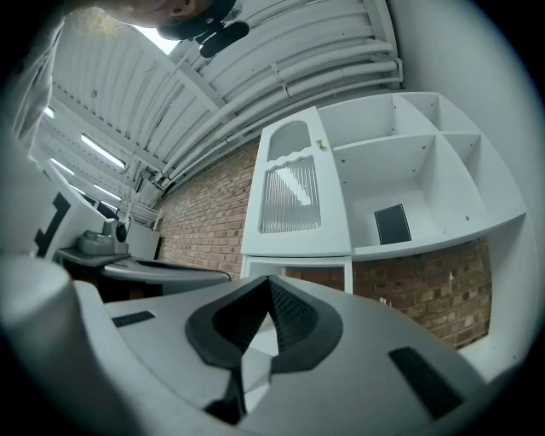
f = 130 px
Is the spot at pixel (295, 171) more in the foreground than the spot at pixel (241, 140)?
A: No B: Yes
B
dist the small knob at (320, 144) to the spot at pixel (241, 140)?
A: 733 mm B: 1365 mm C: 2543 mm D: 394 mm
B
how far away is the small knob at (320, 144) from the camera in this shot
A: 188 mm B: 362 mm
B
